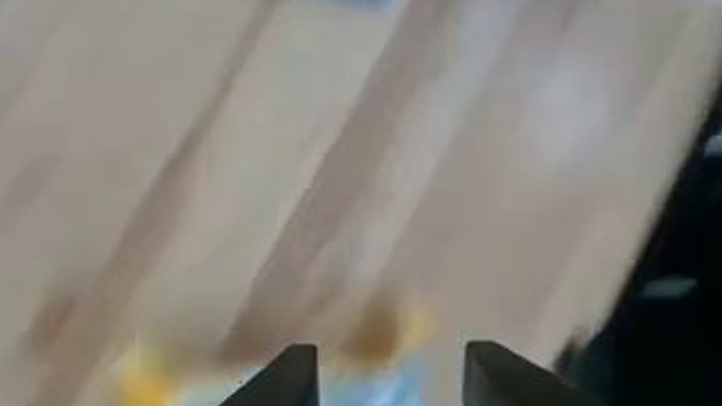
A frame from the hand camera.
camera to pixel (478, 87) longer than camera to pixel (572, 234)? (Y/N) N
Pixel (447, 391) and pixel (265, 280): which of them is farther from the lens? pixel (447, 391)
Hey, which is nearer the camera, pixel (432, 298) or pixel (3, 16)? pixel (3, 16)
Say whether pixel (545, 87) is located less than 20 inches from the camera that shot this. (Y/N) Y
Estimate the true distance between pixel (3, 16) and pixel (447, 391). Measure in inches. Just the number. 8.3
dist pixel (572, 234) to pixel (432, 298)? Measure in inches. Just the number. 3.3
